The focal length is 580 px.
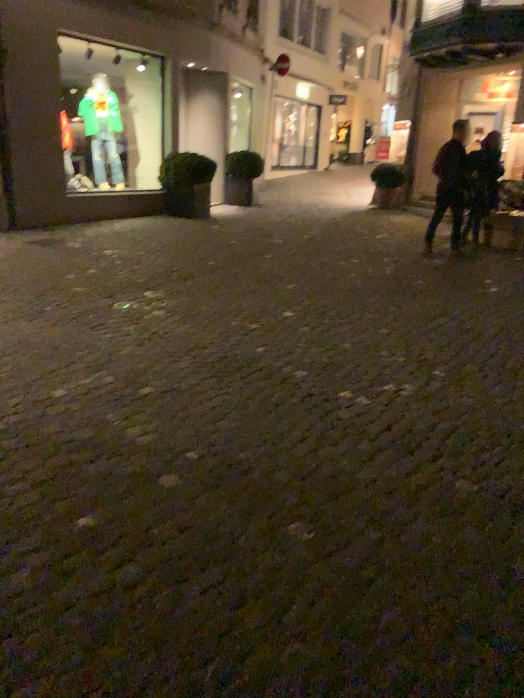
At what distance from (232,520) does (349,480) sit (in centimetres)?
59

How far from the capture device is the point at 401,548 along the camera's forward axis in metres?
2.07

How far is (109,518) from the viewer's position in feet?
6.91

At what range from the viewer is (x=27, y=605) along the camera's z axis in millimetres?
1699

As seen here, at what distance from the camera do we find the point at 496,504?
2.33 m

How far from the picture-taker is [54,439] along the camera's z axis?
8.68ft

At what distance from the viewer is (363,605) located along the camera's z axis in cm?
177

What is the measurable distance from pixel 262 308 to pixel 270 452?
228cm

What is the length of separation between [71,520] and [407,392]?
211 centimetres

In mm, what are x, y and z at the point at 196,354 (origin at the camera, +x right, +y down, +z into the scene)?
(-426, 87, 3820)

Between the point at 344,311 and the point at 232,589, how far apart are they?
11.0 feet

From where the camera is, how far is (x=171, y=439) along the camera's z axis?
271cm

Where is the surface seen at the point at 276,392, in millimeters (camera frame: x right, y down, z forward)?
(84, 295, 3328)

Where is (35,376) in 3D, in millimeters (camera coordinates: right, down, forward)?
(-1316, 204, 3377)

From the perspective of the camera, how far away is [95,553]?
75.8 inches

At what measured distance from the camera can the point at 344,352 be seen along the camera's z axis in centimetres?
409

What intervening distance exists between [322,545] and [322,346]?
222 centimetres

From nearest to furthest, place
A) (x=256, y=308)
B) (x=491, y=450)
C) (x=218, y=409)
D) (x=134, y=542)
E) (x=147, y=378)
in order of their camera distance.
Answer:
(x=134, y=542) → (x=491, y=450) → (x=218, y=409) → (x=147, y=378) → (x=256, y=308)

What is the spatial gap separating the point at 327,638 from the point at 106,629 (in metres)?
0.63

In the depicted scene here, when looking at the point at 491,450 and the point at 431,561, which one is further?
the point at 491,450

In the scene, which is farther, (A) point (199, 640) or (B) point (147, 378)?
(B) point (147, 378)

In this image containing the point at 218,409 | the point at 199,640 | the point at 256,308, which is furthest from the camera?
the point at 256,308
